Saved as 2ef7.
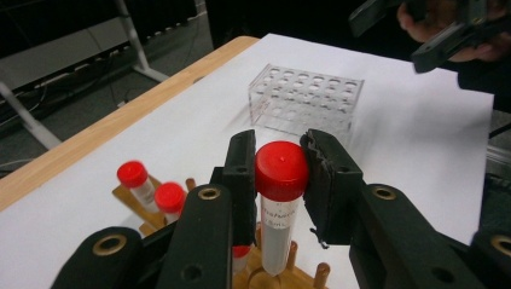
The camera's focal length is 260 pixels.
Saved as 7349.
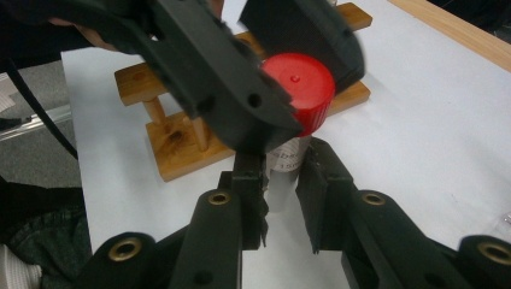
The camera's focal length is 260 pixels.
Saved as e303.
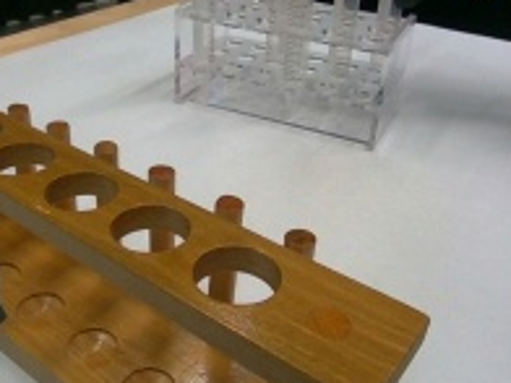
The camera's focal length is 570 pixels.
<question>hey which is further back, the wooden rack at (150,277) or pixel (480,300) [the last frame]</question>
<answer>I'd go with pixel (480,300).</answer>
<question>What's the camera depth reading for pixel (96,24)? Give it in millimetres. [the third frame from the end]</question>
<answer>The depth is 1545mm.</answer>
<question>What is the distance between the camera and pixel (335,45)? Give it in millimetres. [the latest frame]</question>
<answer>Looks like 363mm.</answer>
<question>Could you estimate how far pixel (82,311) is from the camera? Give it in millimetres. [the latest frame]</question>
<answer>That's 225mm.</answer>
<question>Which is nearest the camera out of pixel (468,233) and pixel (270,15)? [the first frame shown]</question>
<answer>The nearer one is pixel (468,233).</answer>
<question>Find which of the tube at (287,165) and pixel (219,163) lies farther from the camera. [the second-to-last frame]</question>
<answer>It would be pixel (219,163).</answer>
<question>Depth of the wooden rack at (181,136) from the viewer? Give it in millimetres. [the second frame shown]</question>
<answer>I'd say 260mm.</answer>
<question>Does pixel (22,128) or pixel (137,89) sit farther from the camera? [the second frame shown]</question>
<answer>Looks like pixel (22,128).</answer>
